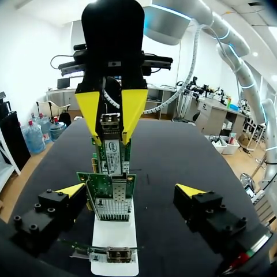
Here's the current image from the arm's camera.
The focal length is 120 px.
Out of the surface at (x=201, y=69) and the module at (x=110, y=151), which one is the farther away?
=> the surface at (x=201, y=69)
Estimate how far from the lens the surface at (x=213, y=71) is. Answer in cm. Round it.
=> 239 centimeters
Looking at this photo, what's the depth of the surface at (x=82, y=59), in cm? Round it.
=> 12 centimeters
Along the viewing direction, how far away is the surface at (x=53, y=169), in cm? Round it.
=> 29 centimeters
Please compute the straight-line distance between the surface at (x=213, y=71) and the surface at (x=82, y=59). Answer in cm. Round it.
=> 350 centimeters
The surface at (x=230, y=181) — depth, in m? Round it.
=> 0.31 meters
